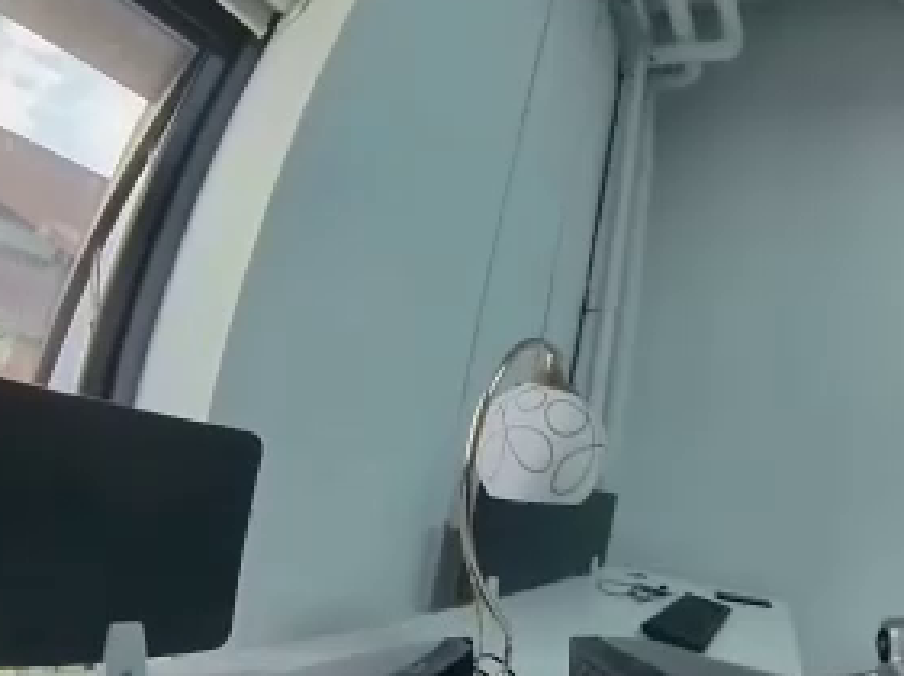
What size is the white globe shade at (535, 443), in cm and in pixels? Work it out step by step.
Real span ≈ 11.4 cm
Edges: (482, 438), (604, 450)
Span in pixels = √((604 - 482)² + (450 - 438)²) = 123 px
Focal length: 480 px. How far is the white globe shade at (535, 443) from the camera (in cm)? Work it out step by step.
Distance from the camera = focal length · real span / span in pixels = 480 · 11.4 / 123 = 44.5 cm
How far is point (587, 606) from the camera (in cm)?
98.4
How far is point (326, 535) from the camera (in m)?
0.648
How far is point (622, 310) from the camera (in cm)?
149.9
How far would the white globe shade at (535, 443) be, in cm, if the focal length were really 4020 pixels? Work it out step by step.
Distance from the camera = focal length · real span / span in pixels = 4020 · 11.4 / 123 = 372.6 cm
